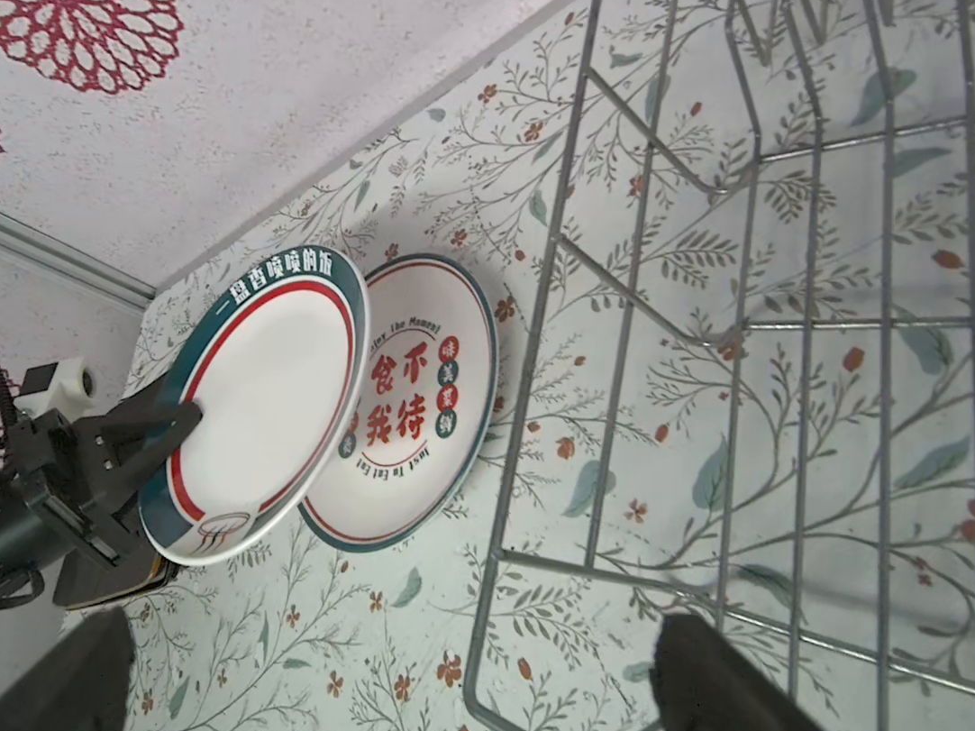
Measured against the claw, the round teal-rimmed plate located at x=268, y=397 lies left.
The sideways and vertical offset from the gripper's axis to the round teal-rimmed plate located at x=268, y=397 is 8.2 centimetres left and 14.7 centimetres down.
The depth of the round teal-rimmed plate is 40.7 centimetres.
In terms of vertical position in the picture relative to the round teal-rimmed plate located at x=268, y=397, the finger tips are further down.
